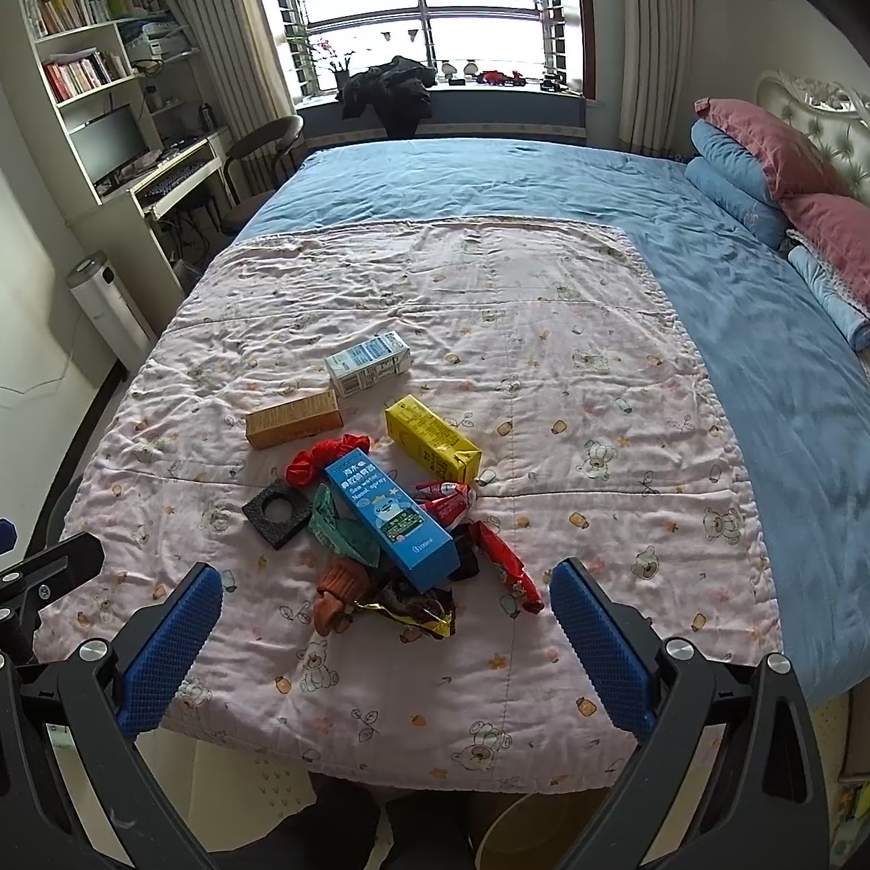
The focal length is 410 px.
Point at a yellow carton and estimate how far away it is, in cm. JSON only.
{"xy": [425, 436], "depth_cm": 45.2}
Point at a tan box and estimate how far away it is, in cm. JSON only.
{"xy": [310, 415], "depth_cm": 51.1}
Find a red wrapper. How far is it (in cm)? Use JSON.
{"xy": [488, 542], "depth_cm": 38.6}
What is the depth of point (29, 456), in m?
1.113
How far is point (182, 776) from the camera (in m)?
0.694
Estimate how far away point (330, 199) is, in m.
1.033
